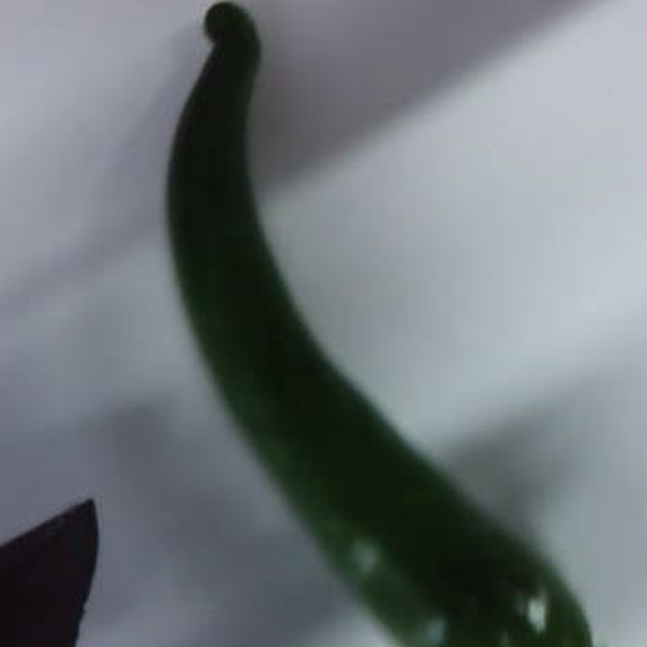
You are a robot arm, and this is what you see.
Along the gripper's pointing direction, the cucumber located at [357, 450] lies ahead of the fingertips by 1.2 inches.
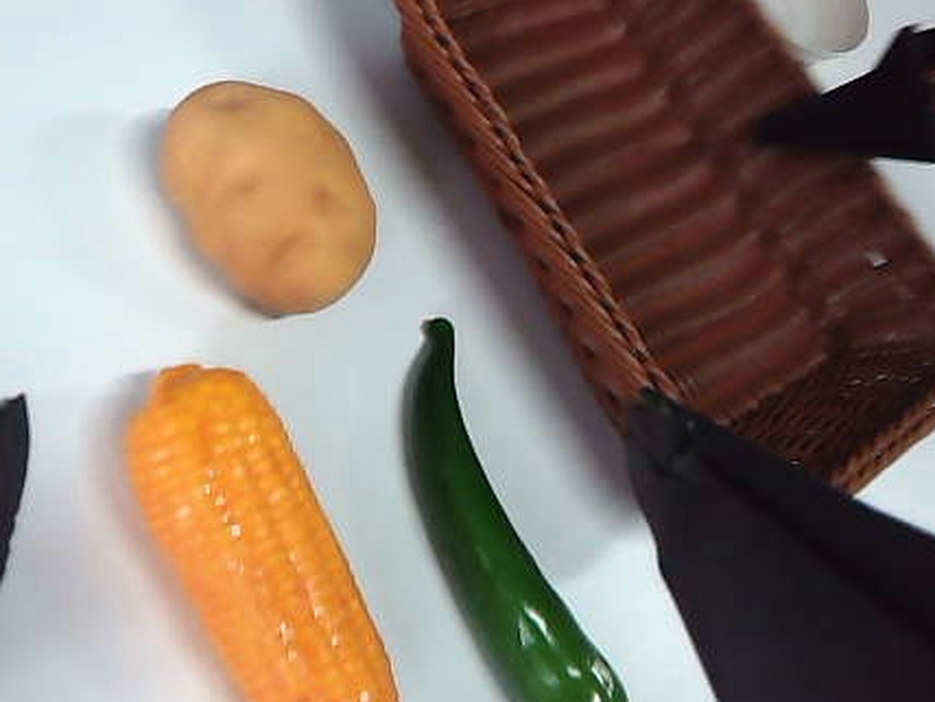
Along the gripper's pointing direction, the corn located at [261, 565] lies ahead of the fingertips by 4.5 inches.
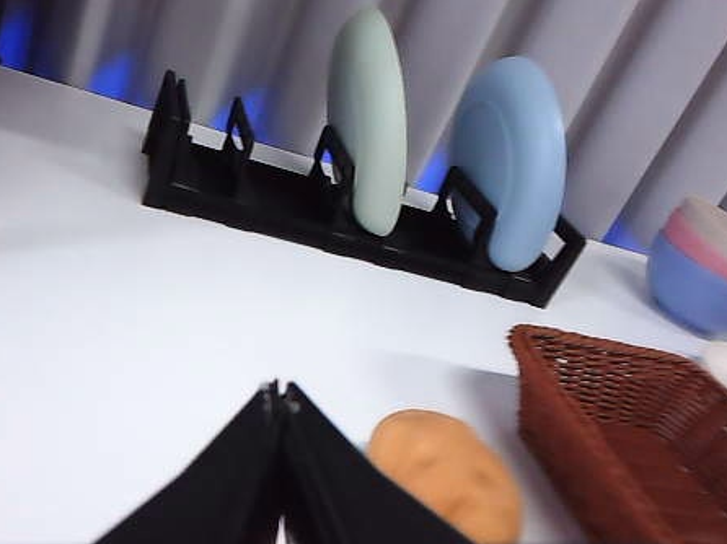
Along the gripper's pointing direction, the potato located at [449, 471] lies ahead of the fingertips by 7.3 inches.
